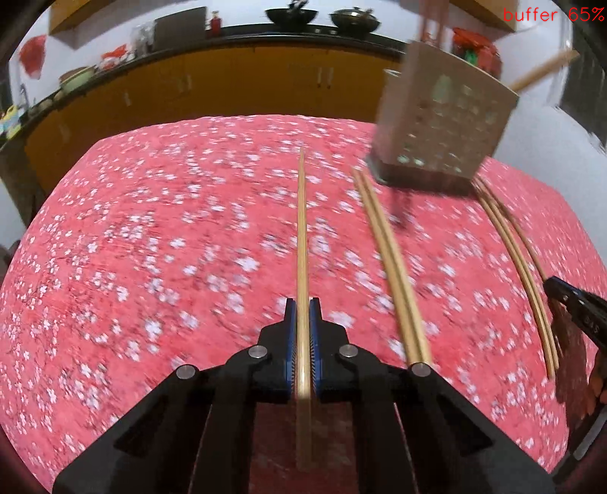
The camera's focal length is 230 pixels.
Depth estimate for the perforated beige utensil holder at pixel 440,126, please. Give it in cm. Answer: 16.2 centimetres
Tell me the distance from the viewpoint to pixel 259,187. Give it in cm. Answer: 19.7 centimetres
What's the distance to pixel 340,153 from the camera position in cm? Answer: 24.5 centimetres
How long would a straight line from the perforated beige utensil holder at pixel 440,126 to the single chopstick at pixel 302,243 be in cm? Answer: 16.1 centimetres
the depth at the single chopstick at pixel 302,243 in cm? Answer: 15.1 centimetres
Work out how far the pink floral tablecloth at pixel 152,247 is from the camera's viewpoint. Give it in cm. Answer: 14.8 centimetres
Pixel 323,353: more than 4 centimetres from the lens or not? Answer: yes
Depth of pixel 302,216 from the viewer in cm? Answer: 16.8 centimetres
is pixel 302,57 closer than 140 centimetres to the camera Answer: yes
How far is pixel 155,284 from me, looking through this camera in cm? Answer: 13.1 centimetres
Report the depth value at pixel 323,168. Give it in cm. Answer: 22.3 centimetres
